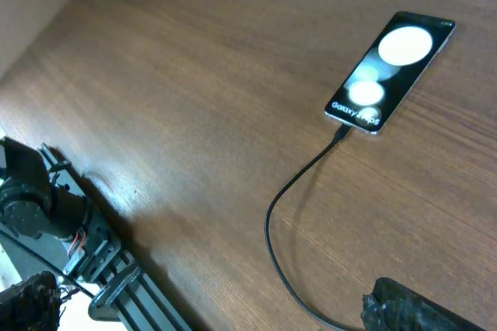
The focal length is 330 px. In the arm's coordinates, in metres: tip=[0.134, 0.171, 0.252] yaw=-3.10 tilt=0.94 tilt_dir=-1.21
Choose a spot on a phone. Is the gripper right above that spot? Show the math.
Phone: pixel (414, 36)
Going straight down, the gripper lands at: (326, 316)
Error right in the image ~ 0.146 m
Error up in the image ~ 0.310 m
Image right, in the arm's axes = (cos(yaw), sin(yaw)) = (cos(-3.10), sin(-3.10)) = (-0.999, -0.042)
Image up, in the arm's axes = (-sin(yaw), cos(yaw)) = (0.042, -0.999)
Move = error right * image right + error up * image up = 0.146 * (-0.999, -0.042) + 0.310 * (0.042, -0.999) = (-0.133, -0.316) m
Target = tip + move = (0.134, 0.171) + (-0.133, -0.316) = (0.001, -0.145) m
Length of the move = sqrt((-0.133)**2 + (-0.316)**2) = 0.343 m
Lined up (within 0.02 m)? 0.343 >= 0.02, so no
